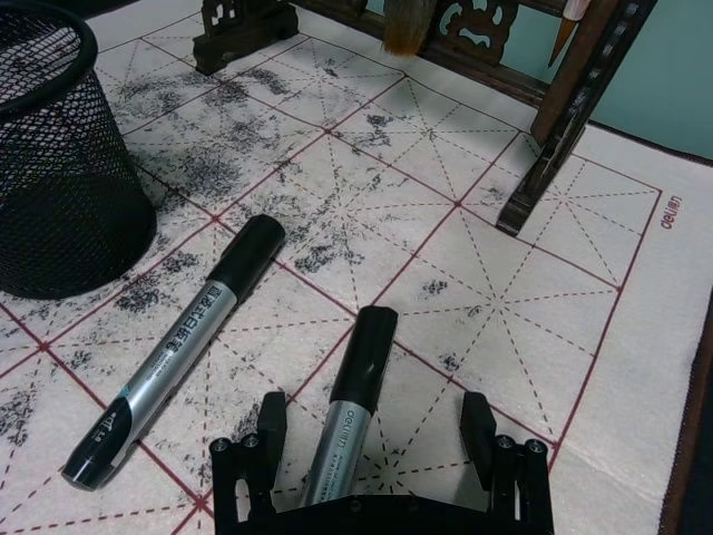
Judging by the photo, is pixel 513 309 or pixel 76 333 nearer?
pixel 76 333

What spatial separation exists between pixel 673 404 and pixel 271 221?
20.3 centimetres

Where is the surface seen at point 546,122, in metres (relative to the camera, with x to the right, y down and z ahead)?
(0.105, -0.080, 0.239)

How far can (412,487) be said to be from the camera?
0.166 m

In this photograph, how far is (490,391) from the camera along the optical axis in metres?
0.190

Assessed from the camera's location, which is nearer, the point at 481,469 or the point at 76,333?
the point at 481,469

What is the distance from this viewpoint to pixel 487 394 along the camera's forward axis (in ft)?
0.622

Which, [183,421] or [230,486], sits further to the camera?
[183,421]

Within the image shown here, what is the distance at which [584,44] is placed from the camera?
8.07 inches

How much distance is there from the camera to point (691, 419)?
18.6 cm

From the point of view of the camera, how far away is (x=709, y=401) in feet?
0.623

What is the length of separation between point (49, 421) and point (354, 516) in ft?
0.454

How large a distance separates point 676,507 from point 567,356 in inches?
2.62

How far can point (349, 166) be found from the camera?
273 millimetres

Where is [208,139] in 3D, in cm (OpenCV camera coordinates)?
(-9.3, -8.2, 28.0)

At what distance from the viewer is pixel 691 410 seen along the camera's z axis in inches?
7.40

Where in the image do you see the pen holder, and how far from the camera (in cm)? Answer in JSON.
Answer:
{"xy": [50, 213], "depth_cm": 17.1}

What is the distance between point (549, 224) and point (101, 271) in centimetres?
24.0
